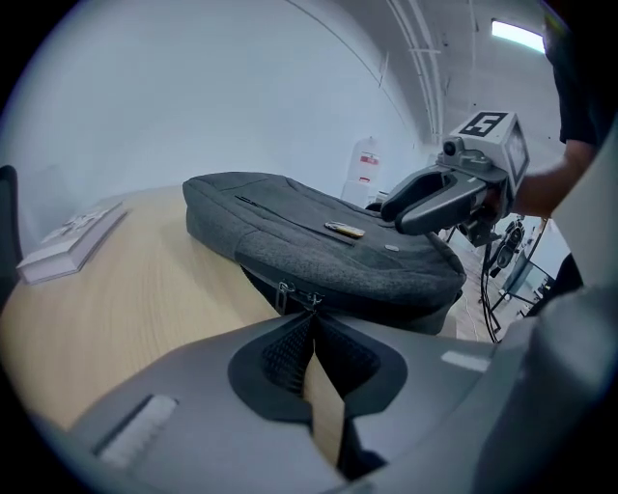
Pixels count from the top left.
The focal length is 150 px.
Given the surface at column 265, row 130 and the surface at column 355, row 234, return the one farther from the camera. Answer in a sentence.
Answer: The surface at column 265, row 130 is deeper.
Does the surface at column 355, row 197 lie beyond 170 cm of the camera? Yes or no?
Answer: No.
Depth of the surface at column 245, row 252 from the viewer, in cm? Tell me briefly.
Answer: Around 12.7 cm.
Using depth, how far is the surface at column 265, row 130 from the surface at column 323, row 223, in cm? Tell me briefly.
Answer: Close to 80.9 cm.
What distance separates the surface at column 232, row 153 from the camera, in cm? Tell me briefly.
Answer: About 65.6 cm.
